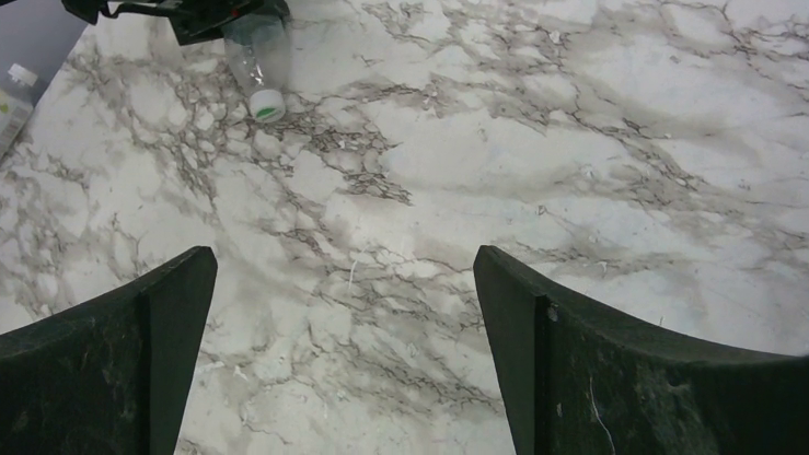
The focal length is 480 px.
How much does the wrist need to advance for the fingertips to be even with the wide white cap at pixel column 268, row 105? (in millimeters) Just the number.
292
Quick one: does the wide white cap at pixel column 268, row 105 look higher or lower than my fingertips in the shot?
higher
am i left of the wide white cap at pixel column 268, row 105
no
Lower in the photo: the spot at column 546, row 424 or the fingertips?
the spot at column 546, row 424
